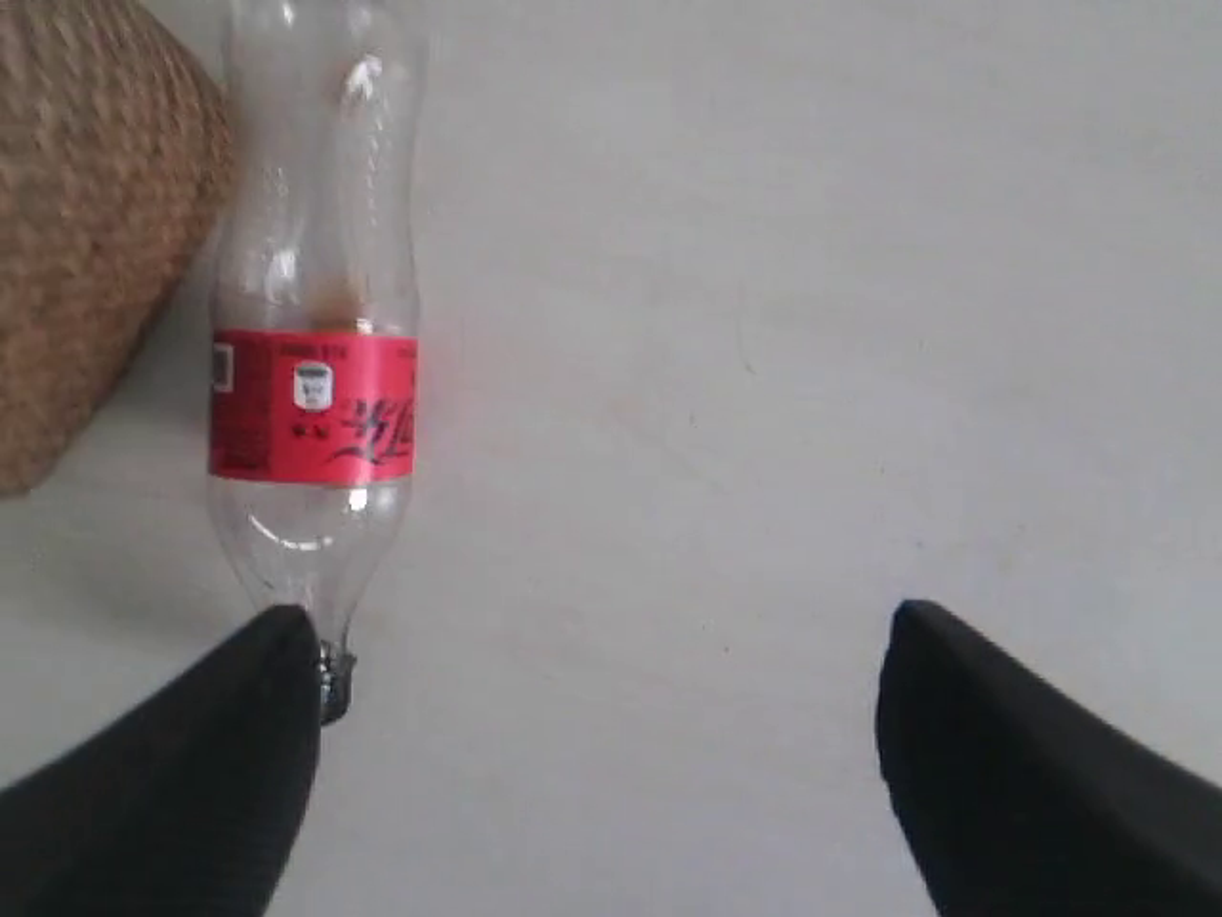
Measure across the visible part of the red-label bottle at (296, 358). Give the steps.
True span ≈ 5.9 cm
Opposite edges: (213, 356), (415, 361)
Apparent span = √((415 − 213)² + (361 − 356)²) = 202 px
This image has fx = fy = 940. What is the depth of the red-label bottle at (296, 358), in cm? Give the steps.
Depth = focal length × true span ÷ apparent span = 940 × 5.9 ÷ 202 = 27.5 cm
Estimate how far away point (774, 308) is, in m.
0.335
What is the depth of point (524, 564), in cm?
33.7
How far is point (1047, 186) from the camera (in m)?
0.335
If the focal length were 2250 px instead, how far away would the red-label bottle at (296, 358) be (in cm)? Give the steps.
Depth = focal length × true span ÷ apparent span = 2250 × 5.9 ÷ 202 = 65.7 cm
